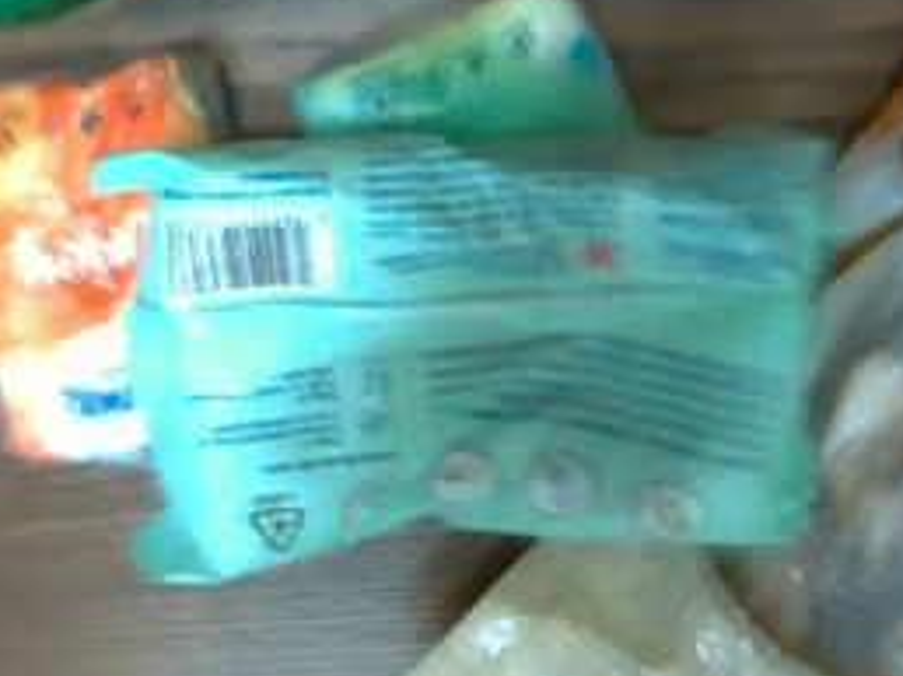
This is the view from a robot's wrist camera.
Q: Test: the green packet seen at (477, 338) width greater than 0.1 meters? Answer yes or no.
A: No
